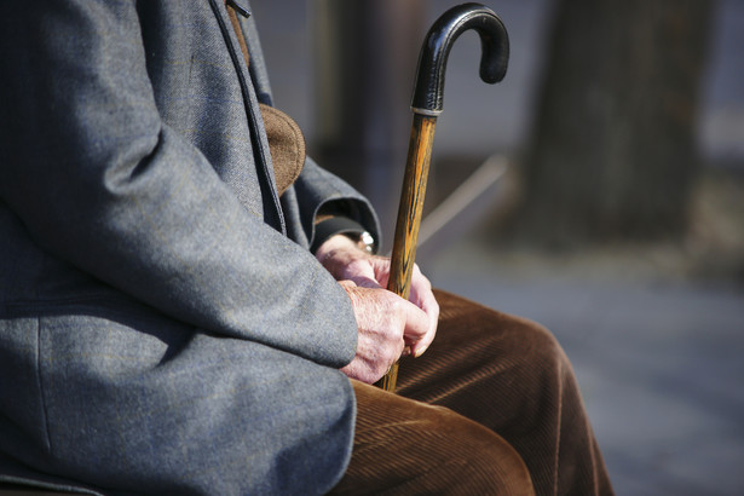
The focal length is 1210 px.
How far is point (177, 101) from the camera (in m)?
1.03
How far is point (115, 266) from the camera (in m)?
0.94
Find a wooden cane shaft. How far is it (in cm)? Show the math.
Position in the image: (409, 218)
Edge pixels: (385, 390), (424, 116)
Span in pixels = sqrt((424 - 385)^2 + (390 - 116)^2) = 277 px
Real span ≈ 26.0 cm
Distance from the camera = focal length * real span / span in pixels = 1210 * 26.0 / 277 = 113.6 cm
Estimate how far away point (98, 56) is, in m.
0.93
